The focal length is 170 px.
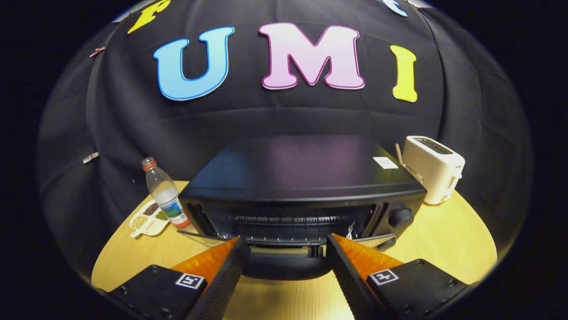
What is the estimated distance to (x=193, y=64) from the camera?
409 mm

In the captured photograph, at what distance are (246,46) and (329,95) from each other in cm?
33.5

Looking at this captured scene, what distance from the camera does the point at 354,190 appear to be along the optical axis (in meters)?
0.182

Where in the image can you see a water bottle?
(166, 192)

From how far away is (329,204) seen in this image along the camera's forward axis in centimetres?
17.1

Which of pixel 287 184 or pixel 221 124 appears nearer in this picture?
pixel 287 184

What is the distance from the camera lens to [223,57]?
41.4 centimetres

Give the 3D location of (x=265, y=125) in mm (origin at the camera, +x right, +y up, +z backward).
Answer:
(-61, 130, -548)

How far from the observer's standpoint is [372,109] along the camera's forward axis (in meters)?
0.529

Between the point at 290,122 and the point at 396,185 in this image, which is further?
the point at 290,122

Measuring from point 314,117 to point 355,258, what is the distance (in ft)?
1.692

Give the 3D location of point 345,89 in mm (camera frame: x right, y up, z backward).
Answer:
(206, 276, -494)

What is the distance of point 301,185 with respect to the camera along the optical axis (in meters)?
0.197

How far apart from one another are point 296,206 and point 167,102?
1.977 ft

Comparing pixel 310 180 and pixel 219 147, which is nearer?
pixel 310 180

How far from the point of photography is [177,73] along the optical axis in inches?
16.33

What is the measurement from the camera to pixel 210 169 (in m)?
0.248

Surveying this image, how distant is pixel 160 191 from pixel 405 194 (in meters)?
0.423

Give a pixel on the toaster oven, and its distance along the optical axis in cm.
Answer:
(303, 192), 18.4 cm
